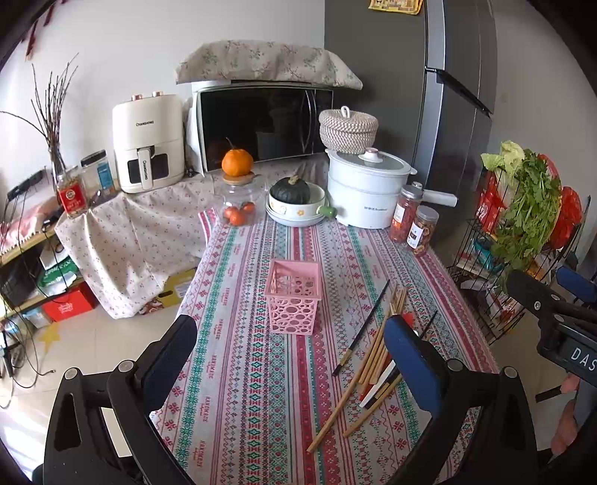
[request] depth of pixel (386, 299)
[reply] 16.6in
[request] Find the depth of pixel (211, 429).
[reply] 8.9in
[request] Pixel (398, 141) vs pixel (297, 405), which is nearer the lens?
[reply] pixel (297, 405)
[request] Which sits closer to the camera, pixel (254, 259) or pixel (412, 116), in this frame?
[reply] pixel (254, 259)
[request] How far does pixel (260, 90) lie from the point of view of this shot?
[reply] 21.3in
